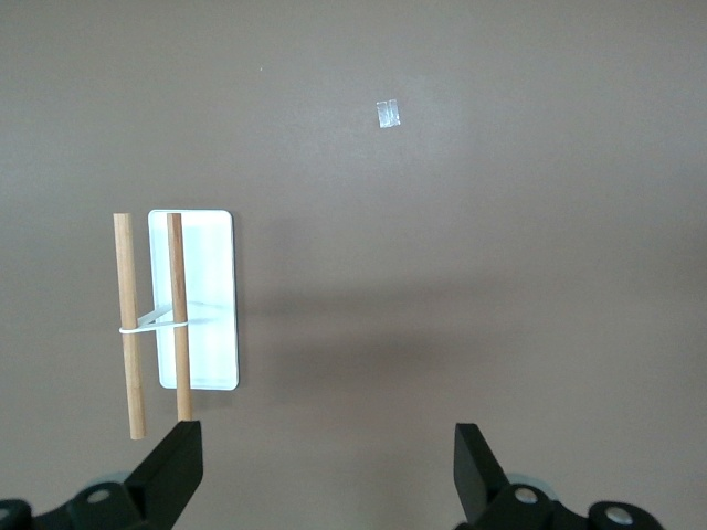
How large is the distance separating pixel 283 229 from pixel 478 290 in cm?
26.0

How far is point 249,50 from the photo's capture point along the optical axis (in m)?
0.51

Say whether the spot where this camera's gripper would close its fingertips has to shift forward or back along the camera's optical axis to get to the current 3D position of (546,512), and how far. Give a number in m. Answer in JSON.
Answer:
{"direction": "back", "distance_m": 0.066}

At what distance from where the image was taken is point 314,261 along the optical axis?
0.55 meters

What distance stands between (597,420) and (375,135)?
1.558 feet

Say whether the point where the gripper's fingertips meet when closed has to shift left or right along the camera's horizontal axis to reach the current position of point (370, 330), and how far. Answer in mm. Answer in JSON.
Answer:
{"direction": "right", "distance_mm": 28}

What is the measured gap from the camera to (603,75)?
1.632 ft

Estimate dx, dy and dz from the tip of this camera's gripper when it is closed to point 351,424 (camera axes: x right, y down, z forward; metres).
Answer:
(0.003, 0.149, 0.418)

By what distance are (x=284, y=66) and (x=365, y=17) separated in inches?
4.34

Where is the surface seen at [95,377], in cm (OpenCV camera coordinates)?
(-36.0, 14.8, 58.4)

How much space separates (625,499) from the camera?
586mm

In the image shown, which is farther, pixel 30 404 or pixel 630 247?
pixel 30 404

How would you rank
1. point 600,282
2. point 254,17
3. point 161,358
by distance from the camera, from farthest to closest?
point 161,358 > point 600,282 > point 254,17

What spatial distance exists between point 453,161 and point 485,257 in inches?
4.95

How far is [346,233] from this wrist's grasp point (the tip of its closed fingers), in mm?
390

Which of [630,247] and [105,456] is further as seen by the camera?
[105,456]

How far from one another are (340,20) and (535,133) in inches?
10.47

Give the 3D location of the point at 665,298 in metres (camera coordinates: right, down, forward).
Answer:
(0.392, 0.037, 0.538)

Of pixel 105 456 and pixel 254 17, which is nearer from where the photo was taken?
pixel 254 17

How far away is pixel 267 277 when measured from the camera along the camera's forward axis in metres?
0.55

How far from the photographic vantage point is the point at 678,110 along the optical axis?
19.73 inches

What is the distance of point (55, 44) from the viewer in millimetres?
514

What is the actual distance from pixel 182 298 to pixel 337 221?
0.20 m

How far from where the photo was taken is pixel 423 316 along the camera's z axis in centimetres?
55.4

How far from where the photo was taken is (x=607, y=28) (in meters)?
0.49

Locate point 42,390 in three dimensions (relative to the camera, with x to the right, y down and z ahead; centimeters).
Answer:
(-43.7, 16.8, 59.0)

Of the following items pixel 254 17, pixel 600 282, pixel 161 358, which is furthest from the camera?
pixel 161 358
